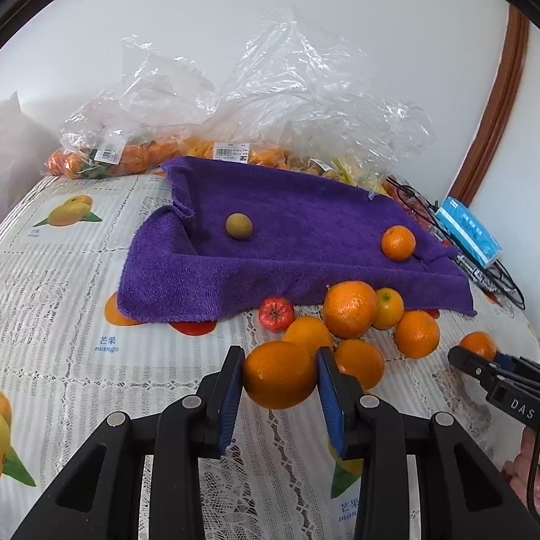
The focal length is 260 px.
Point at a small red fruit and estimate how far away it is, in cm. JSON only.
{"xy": [275, 312], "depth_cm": 16.7}
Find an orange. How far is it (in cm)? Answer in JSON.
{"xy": [280, 370], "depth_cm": 9.9}
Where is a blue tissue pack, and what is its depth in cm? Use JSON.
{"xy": [453, 216], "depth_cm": 41.7}
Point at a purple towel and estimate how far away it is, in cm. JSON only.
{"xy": [317, 235], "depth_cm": 28.1}
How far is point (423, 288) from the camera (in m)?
0.23
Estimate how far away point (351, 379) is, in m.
0.09
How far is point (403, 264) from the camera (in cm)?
29.5
